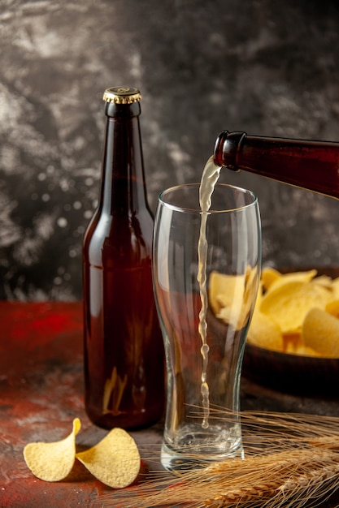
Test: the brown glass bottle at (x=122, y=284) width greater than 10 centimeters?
no
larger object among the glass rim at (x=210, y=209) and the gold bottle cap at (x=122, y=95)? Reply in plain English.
Setting the glass rim at (x=210, y=209) against the gold bottle cap at (x=122, y=95), the bigger one is the glass rim.
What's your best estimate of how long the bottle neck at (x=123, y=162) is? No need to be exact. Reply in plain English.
The longest visible dimension of the bottle neck at (x=123, y=162) is 8 centimeters.
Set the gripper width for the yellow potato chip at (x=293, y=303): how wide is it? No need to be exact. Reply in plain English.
A gripper closing on the yellow potato chip at (x=293, y=303) needs an opening of about 4 centimeters.
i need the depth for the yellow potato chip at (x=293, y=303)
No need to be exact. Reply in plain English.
In this image, the depth of the yellow potato chip at (x=293, y=303) is roughly 103 centimeters.
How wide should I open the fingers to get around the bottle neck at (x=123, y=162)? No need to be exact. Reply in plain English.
A grasp on the bottle neck at (x=123, y=162) requires a jaw opening of about 3 centimeters.
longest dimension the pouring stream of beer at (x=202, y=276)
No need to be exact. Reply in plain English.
The object referred to as the pouring stream of beer at (x=202, y=276) is roughly 19 centimeters long.
